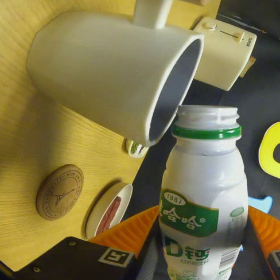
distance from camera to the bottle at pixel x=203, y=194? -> Maybe 3.4 inches.
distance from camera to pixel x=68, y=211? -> Maybe 9.1 inches.
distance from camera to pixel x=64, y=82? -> Maybe 3.5 inches.
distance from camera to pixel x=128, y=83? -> Maybe 2.9 inches.
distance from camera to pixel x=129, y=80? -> Maybe 2.9 inches.
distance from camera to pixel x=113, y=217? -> Maybe 15.8 inches.
